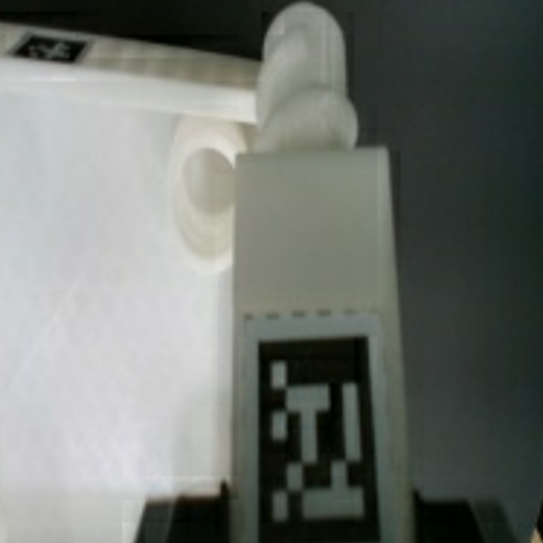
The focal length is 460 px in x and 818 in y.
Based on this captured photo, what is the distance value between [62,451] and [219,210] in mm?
104

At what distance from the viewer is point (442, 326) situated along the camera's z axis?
220mm

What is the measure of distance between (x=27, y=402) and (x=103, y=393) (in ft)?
0.11

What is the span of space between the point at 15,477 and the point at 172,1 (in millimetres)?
151

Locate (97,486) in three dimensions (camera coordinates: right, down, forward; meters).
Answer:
(-0.086, 0.060, 0.230)

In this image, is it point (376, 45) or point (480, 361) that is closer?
point (376, 45)

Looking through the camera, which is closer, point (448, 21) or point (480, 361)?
point (448, 21)

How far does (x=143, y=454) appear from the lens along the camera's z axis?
0.746 feet

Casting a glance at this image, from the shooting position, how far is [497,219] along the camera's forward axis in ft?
0.69

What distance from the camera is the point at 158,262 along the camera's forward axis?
0.21 m

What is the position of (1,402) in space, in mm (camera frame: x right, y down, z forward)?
(-125, 34, 218)

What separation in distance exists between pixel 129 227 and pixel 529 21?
0.18 metres

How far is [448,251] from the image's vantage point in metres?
0.21

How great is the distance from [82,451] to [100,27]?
0.372 feet

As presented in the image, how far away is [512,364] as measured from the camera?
0.752 ft

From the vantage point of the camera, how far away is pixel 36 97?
18.8 cm

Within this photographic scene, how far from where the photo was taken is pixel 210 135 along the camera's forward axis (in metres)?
0.18

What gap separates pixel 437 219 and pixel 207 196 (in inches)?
4.11

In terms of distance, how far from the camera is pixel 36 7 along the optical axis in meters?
0.18

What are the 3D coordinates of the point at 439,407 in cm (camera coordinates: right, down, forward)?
(8.5, 3.9, 22.9)
